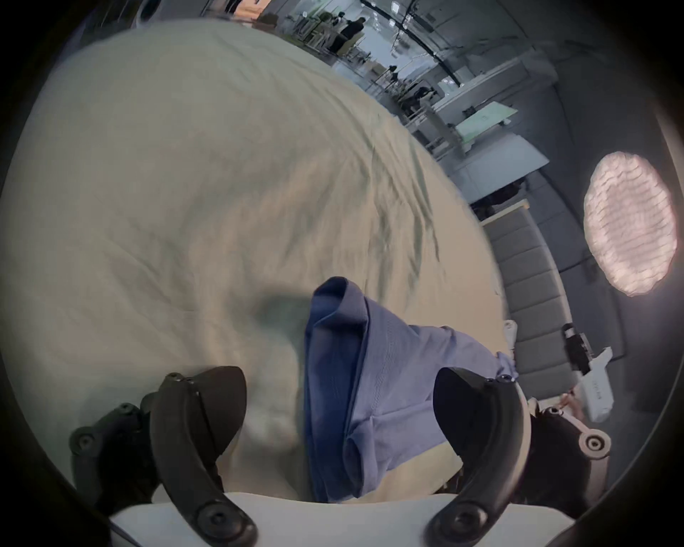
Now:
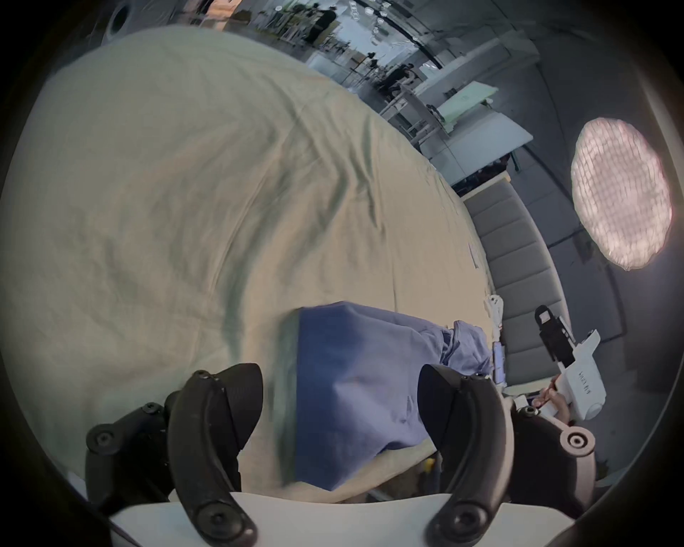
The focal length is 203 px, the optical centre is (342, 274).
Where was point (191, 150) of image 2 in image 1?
[301, 178]
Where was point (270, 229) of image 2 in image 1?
[388, 278]
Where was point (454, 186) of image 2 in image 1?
[470, 206]
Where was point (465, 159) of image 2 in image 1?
[481, 179]
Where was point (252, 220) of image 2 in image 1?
[374, 270]
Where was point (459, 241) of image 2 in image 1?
[484, 270]
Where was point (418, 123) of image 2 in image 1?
[436, 140]
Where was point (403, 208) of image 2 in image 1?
[452, 245]
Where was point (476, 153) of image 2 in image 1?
[492, 174]
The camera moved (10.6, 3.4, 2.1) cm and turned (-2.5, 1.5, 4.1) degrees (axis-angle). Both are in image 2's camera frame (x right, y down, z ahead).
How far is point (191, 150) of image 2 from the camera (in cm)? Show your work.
Match in image 1: (301, 178)
Lens distortion: too large to triangulate
Depth by eye ≈ 14.3 cm
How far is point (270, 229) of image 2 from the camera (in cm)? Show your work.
Match in image 1: (388, 278)
Lens distortion: small
Corrected for the turn = (388, 278) rotated by (2.5, -1.5, -4.1) degrees = (382, 266)
Shift in x = 382 − 270 = 112 px
Pixels from centre = 382 − 342 = 40 px
Depth = (focal length × move right − pixels from centre × move ahead) ÷ shift = (203 × 10.6 − 40 × 2.1) ÷ 112 = (2151.8 − 84) ÷ 112 = 2067.8 ÷ 112 = 18.5 cm
